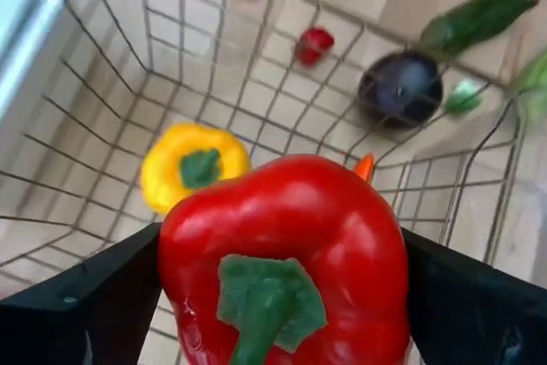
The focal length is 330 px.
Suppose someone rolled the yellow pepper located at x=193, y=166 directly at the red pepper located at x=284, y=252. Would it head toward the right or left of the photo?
Right.
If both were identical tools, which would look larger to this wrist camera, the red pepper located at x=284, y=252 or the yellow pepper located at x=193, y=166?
The red pepper.
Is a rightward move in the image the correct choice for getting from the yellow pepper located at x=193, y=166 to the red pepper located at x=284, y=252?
Yes.
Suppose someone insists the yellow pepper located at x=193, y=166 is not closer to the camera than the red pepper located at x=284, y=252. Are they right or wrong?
Right.
